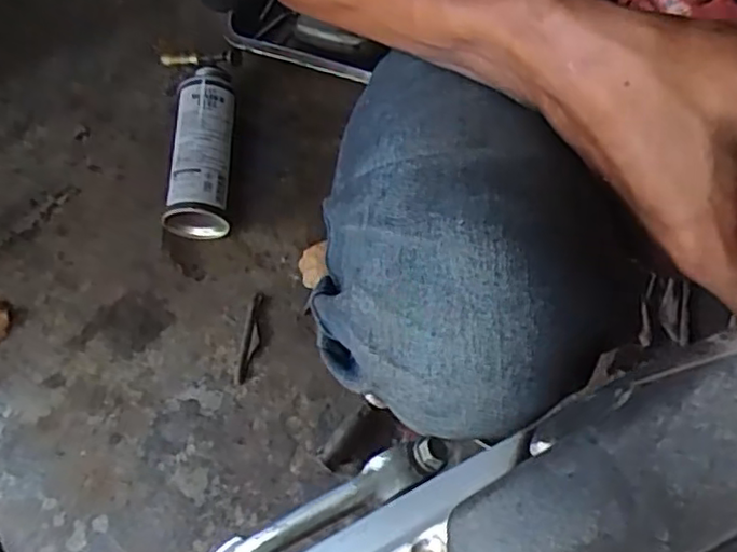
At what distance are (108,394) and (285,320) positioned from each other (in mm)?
185

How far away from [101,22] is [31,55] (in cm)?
10.0

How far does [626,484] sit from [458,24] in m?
0.204

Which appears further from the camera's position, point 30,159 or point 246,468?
point 30,159

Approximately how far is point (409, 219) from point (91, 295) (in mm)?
578

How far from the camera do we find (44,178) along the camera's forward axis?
0.805 meters

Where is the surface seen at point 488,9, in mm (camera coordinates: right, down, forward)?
(48, -108, 293)

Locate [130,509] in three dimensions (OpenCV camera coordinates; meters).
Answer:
(-0.218, 0.214, 0.659)

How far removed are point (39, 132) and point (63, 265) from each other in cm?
17.4

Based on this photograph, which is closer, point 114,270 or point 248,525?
point 248,525

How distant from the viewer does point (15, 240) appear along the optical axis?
0.774 meters

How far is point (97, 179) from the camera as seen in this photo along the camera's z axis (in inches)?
31.42

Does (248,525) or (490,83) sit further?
(248,525)

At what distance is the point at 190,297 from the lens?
73.5 centimetres

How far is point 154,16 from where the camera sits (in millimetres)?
875

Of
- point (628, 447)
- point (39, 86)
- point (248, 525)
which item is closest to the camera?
point (628, 447)

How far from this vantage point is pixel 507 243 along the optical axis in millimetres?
245

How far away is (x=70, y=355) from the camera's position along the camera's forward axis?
2.375 feet

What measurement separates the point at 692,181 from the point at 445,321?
9.9cm

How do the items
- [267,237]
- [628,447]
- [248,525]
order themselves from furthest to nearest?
1. [267,237]
2. [248,525]
3. [628,447]

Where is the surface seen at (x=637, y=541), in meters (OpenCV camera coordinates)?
(0.062, 0.061, 0.166)

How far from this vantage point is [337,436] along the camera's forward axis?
64.9 centimetres

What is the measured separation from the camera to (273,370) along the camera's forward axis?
69.7cm
